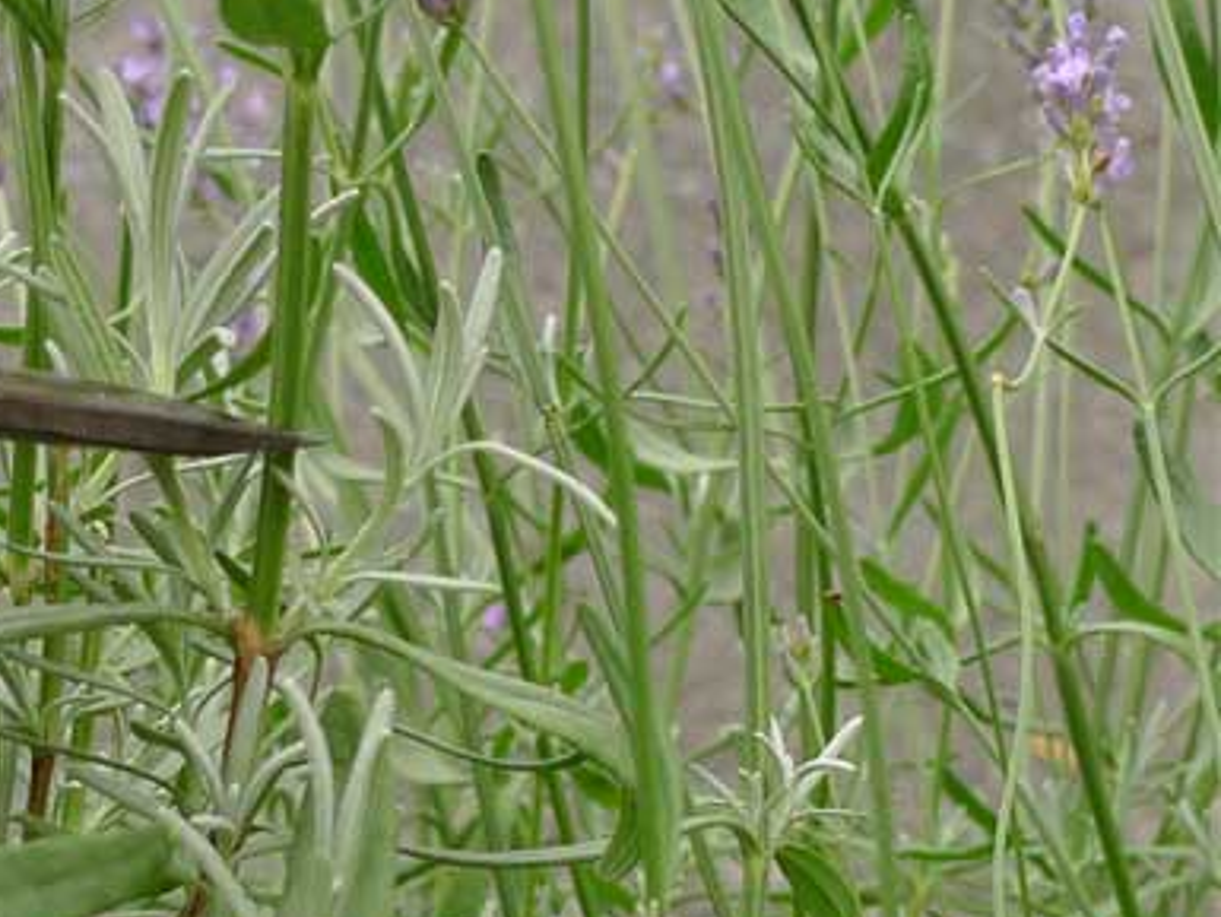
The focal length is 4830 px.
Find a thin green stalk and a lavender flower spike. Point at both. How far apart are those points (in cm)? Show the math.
Thin green stalk: pixel (1044, 601), depth ≈ 74.4 cm
Lavender flower spike: pixel (1086, 99), depth ≈ 76.5 cm
Gap across the image ≈ 7.9 cm
Depth gap = 76.5 - 74.4 = 2.1 cm
Distance = sqrt(gap across the image^2 + depth gap^2) = sqrt(7.9^2 + 2.1^2) = 8.2 cm
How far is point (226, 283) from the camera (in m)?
0.67
